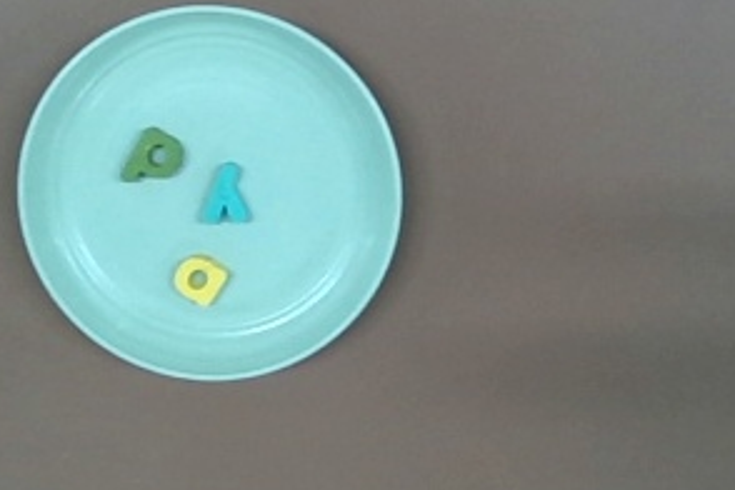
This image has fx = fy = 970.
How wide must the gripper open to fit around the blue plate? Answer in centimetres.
around 19.8 centimetres
